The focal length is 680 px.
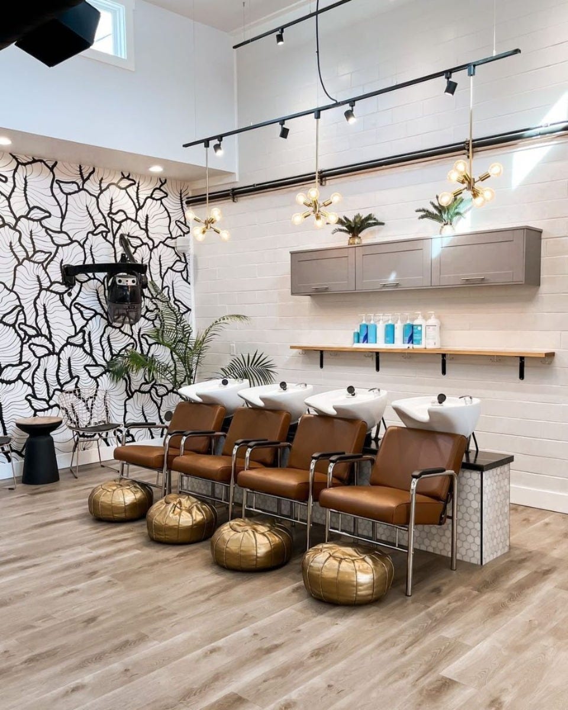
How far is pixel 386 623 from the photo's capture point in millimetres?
3309

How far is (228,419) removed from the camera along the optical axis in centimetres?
568

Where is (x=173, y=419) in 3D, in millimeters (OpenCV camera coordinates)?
(-940, 549, 5785)

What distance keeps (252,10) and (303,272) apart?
2.74 meters

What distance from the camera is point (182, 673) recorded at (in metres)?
2.86

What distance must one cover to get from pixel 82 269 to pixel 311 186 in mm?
2387

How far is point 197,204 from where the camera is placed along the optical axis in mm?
7855

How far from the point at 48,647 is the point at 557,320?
4041 millimetres

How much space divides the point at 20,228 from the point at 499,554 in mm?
5027

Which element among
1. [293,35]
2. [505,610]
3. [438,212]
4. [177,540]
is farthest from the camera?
[293,35]

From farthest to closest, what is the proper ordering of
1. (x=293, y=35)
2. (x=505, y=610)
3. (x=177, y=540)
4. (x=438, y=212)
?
(x=293, y=35) > (x=438, y=212) > (x=177, y=540) > (x=505, y=610)

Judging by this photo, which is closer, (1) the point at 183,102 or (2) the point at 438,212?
(2) the point at 438,212

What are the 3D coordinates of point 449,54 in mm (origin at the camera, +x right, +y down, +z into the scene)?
(1374, -2495, 5676)

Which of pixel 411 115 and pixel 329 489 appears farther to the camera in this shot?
pixel 411 115

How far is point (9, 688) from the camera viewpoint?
2756mm

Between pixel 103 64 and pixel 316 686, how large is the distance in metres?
5.58

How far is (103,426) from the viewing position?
6.49 m

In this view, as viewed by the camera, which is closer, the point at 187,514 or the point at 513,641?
the point at 513,641

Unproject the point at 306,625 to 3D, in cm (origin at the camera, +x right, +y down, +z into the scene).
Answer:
(11, 130, 329)

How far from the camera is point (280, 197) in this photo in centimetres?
707

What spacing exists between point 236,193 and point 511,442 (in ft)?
12.9

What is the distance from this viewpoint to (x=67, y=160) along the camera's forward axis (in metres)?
6.73

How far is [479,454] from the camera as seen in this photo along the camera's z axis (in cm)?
430
